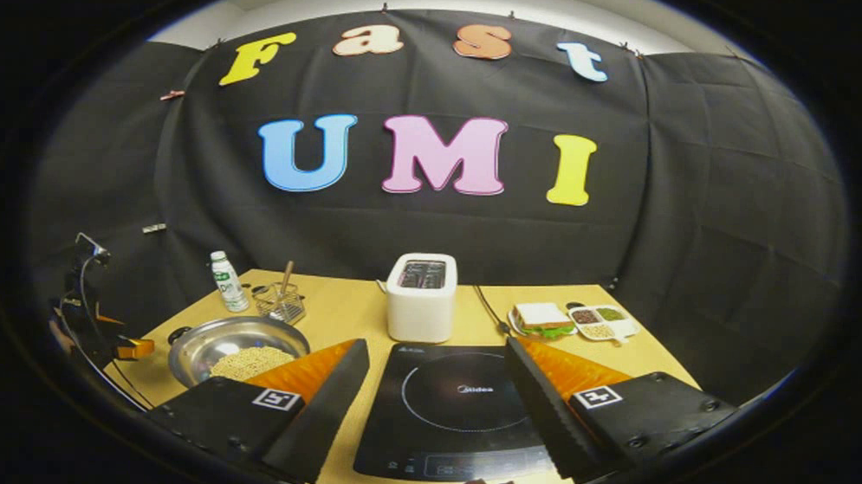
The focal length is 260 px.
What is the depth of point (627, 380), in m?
0.07
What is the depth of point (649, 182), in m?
0.69
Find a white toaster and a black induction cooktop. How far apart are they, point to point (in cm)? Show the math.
White toaster: at (421, 285), depth ≈ 47.2 cm
Black induction cooktop: at (448, 432), depth ≈ 24.0 cm
Difference across the image ≈ 18.5 cm
Depth difference = 47.2 − 24.0 = 23.2 cm
Total distance = √(difference across the image² + depth difference²) = √(18.5² + 23.2²) = 29.7 cm
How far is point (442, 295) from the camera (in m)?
0.43
